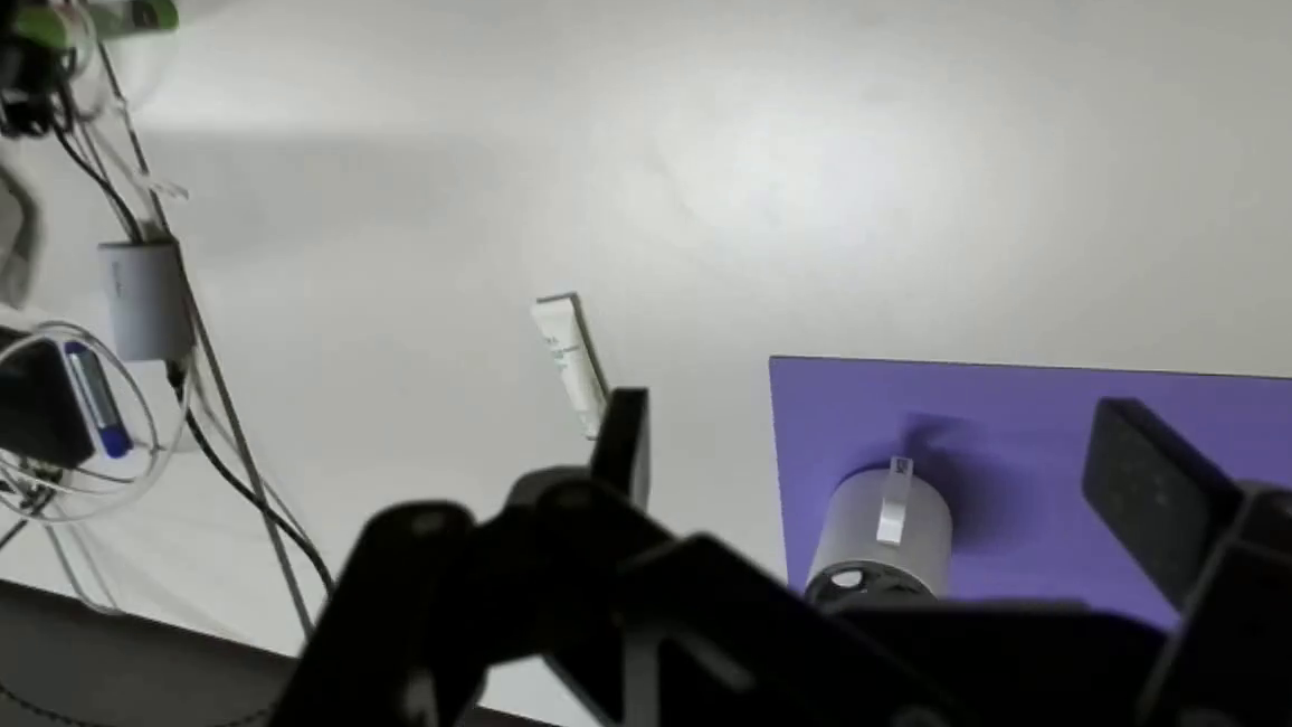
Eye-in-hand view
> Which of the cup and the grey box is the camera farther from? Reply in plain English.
The grey box is farther.
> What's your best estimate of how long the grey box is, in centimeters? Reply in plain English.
I'd say 9.2 cm.
